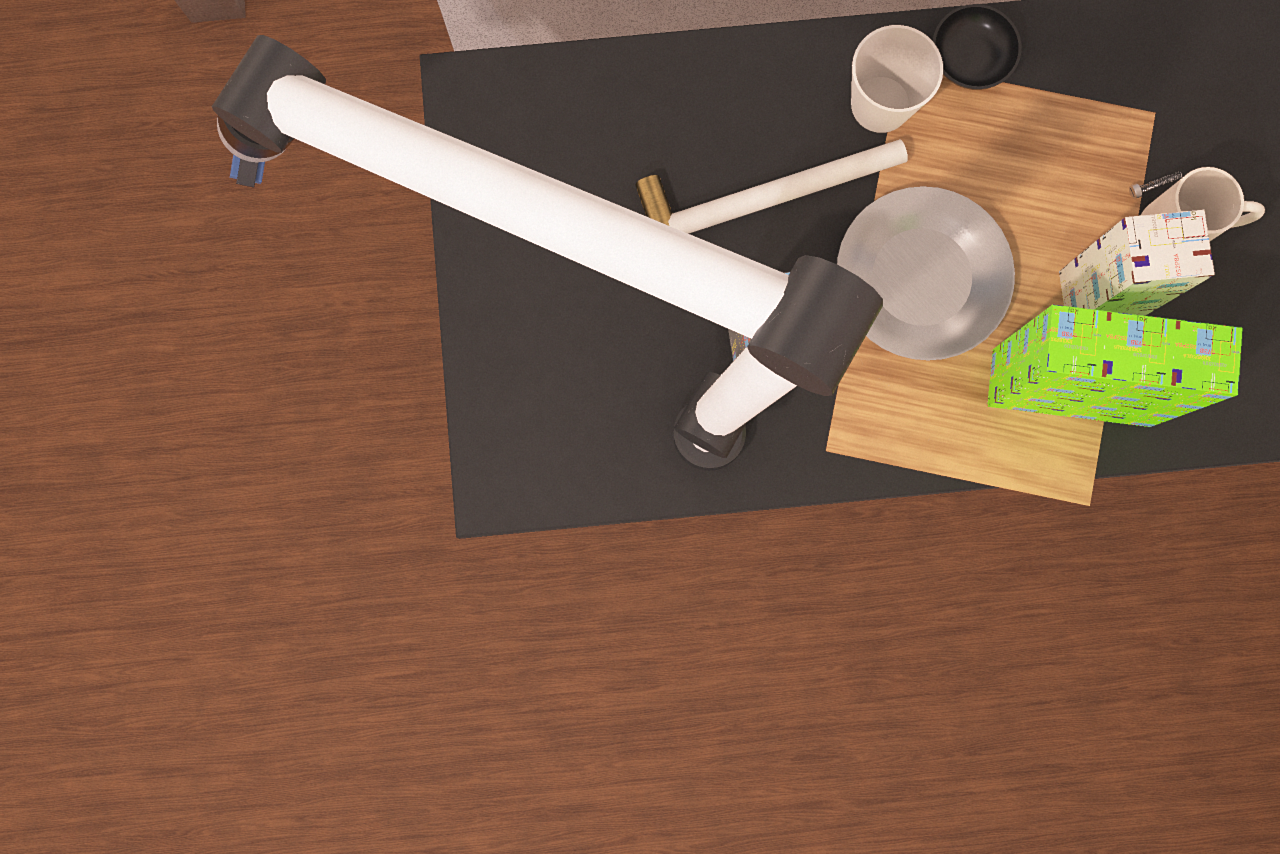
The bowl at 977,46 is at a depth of 1.47 meters.
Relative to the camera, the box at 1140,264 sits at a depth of 1.23 meters.
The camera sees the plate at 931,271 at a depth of 1.43 meters.
